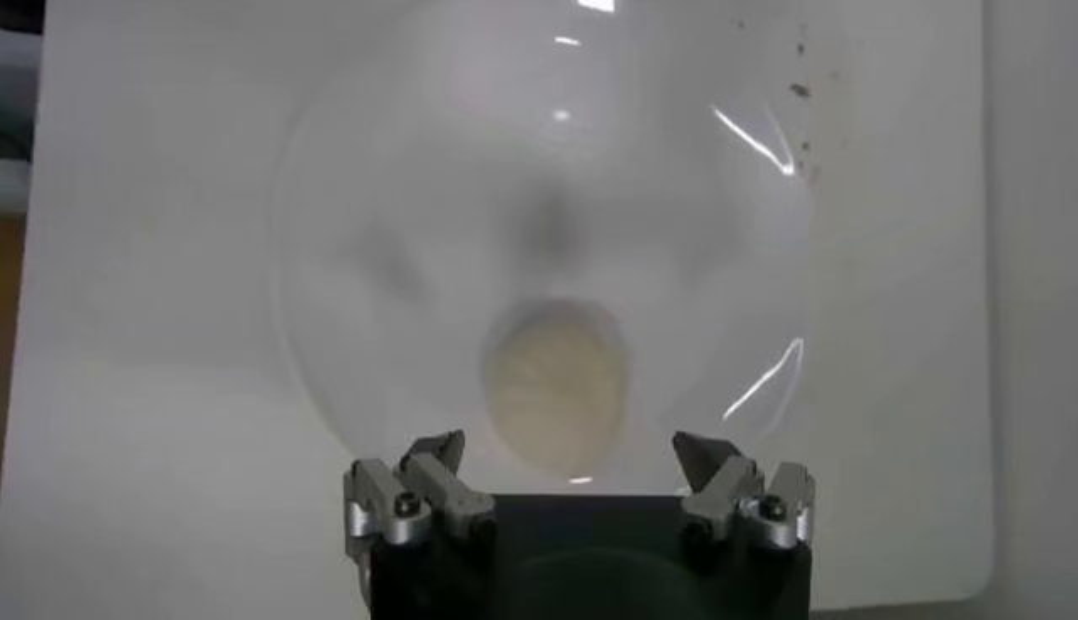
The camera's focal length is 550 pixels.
Query: What gripper opening do I need for the bun (centimeters)? Roughly is fine.
Result: The real-world width of the bun is close to 9 centimetres.
